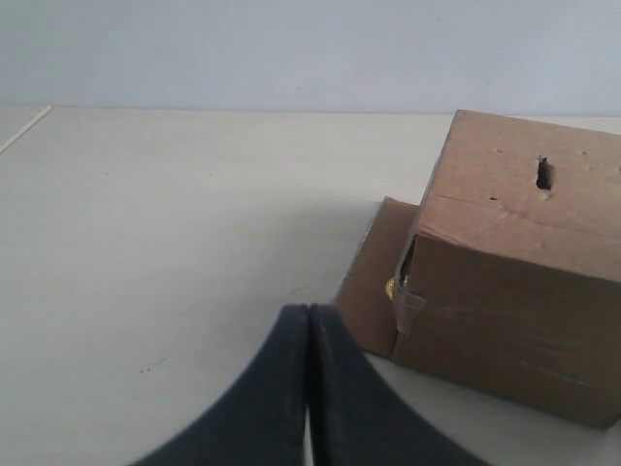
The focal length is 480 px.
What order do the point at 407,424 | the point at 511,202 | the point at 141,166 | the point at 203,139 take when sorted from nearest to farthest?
the point at 407,424, the point at 511,202, the point at 141,166, the point at 203,139

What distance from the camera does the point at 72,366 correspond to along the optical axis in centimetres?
32.2

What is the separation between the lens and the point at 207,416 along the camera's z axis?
7.0 cm

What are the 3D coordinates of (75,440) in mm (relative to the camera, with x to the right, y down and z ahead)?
(-135, 133, 280)

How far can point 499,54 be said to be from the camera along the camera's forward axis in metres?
0.616

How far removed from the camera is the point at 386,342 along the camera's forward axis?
333 mm

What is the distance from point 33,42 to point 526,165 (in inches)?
23.35

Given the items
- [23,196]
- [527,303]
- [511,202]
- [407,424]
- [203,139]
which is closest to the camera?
[407,424]

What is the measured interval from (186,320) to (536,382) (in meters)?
0.236

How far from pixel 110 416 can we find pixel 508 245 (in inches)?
9.99

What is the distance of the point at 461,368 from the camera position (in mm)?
303

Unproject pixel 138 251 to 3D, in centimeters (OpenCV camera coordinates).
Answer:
(-14.8, 3.5, 41.8)

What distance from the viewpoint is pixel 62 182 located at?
0.511m

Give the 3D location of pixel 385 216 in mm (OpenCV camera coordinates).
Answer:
(74, 5, 458)

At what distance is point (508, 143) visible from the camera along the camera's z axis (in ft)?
1.175

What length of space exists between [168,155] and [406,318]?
1.214ft

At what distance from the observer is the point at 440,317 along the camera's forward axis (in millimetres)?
287

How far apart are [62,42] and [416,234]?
1.799ft

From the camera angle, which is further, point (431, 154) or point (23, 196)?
point (431, 154)

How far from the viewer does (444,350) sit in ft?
0.983

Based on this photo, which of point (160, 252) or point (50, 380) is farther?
point (160, 252)

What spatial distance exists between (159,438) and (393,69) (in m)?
0.510

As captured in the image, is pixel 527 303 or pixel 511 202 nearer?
pixel 527 303
